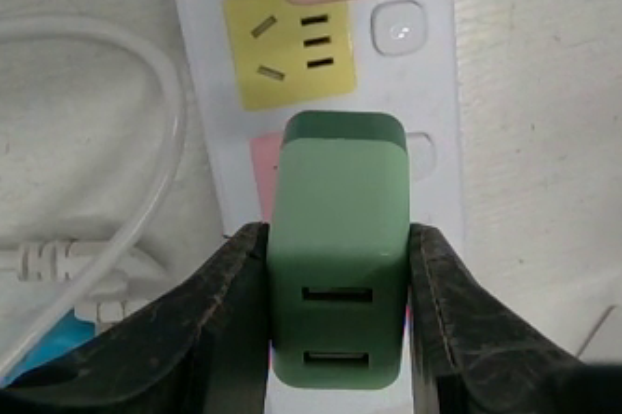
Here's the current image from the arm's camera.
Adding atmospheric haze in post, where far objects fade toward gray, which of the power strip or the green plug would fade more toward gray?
the power strip

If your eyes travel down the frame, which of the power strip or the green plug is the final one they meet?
the green plug

